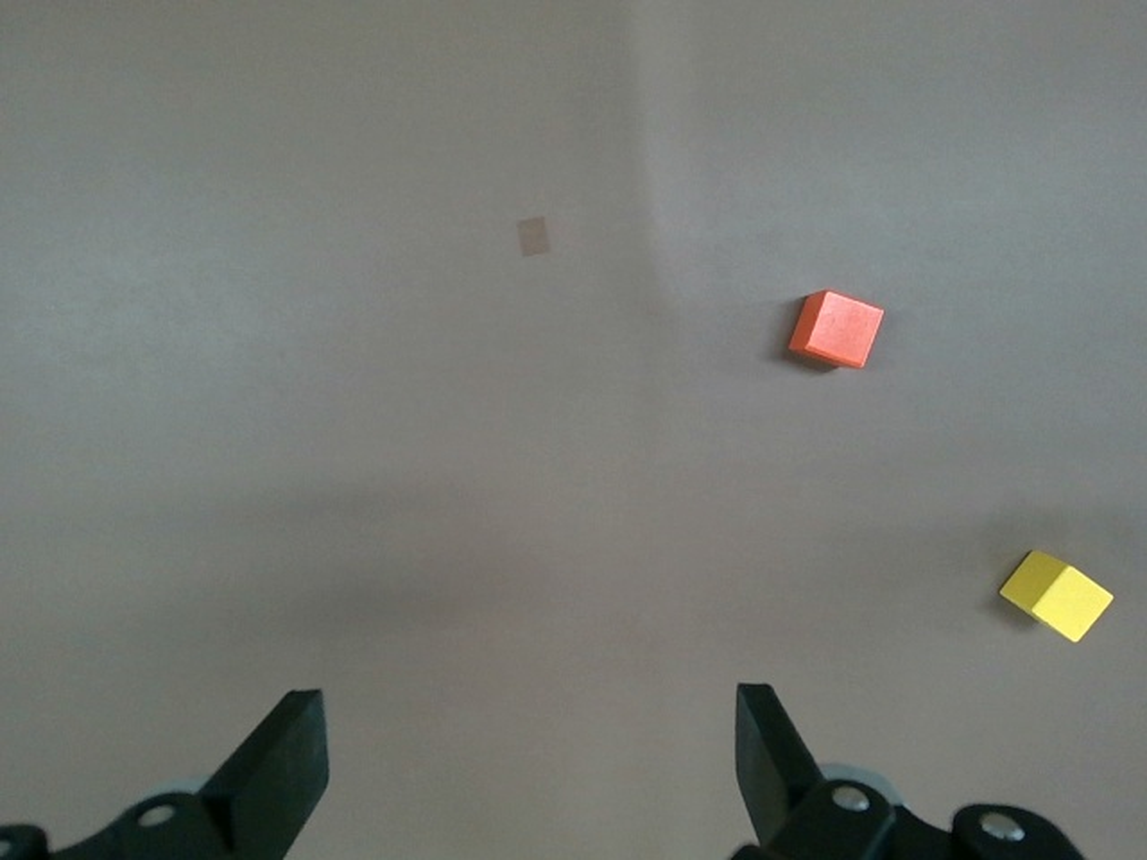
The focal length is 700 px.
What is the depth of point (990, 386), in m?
0.59
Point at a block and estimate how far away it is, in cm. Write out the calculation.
Location: (1045, 586)
Endpoints: (1040, 619), (1074, 568)
Apparent size = √((1074 - 1040)² + (619 - 568)²) = 61 px
Real size ≈ 4.9 cm
Distance = focal length · real size / apparent size = 700 · 4.9 / 61 = 56.2 cm
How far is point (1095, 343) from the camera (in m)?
0.58
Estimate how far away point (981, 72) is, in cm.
55.8
